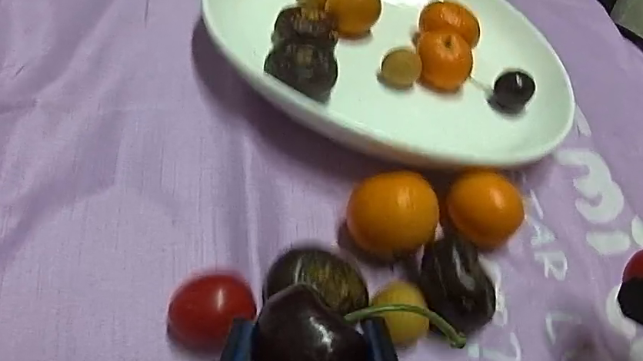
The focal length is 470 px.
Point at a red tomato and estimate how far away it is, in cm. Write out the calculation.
Location: (205, 306)
Opposite edges: (174, 338), (242, 280)
Size in pixels = sqrt((242 - 174)^2 + (338 - 280)^2) = 89 px
Physical size: about 3.2 cm
Depth = focal length * physical size / size in pixels = 470 * 3.2 / 89 = 16.9 cm
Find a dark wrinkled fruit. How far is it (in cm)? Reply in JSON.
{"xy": [458, 289], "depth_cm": 17.7}
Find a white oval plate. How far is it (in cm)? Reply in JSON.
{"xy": [414, 125], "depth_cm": 26.3}
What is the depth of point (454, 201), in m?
0.222
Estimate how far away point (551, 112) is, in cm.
27.7
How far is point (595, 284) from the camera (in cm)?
22.8
